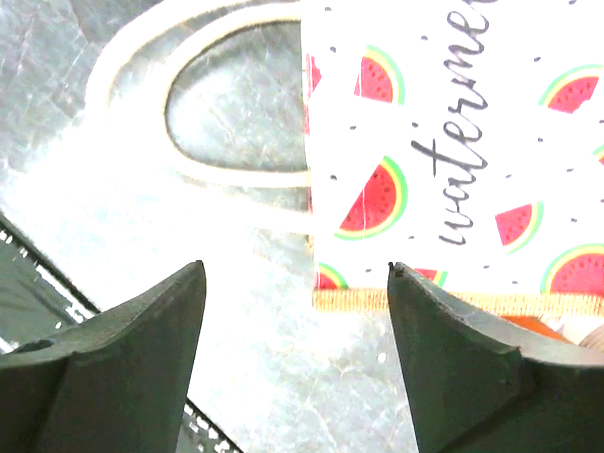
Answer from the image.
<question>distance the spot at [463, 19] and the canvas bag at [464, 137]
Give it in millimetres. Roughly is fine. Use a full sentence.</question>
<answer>The distance separating the spot at [463, 19] and the canvas bag at [464, 137] is roughly 51mm.</answer>
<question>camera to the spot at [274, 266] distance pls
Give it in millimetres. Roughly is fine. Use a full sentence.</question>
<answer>From the lens, the spot at [274, 266] is about 310mm away.</answer>
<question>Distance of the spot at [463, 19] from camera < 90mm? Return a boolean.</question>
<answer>False</answer>
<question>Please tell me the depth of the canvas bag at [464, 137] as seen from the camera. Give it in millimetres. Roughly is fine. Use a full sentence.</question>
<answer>From the lens, the canvas bag at [464, 137] is about 188mm away.</answer>
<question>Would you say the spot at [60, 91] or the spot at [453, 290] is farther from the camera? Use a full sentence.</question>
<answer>In terms of distance to the camera, between the spot at [60, 91] and the spot at [453, 290] the larger belongs to the spot at [60, 91].</answer>
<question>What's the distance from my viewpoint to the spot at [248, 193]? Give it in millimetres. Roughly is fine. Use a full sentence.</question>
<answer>The spot at [248, 193] appears at a camera distance of 293mm.</answer>
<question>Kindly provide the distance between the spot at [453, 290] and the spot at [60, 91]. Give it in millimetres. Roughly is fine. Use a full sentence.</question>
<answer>The actual distance between the spot at [453, 290] and the spot at [60, 91] is close to 272mm.</answer>
